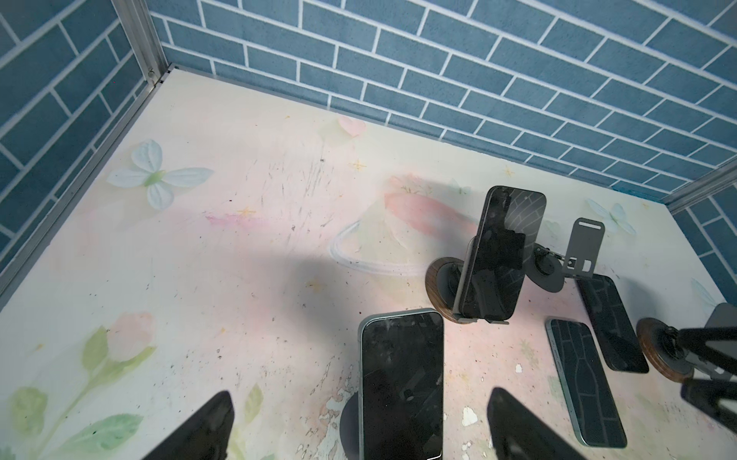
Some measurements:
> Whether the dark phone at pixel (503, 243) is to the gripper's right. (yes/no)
yes
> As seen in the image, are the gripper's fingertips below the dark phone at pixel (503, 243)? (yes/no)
yes
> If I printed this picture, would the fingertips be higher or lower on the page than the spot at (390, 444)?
higher
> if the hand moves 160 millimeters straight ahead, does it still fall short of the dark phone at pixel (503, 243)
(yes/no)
yes
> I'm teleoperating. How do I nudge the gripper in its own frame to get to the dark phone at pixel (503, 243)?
right: 169 millimeters, down: 38 millimeters, forward: 205 millimeters
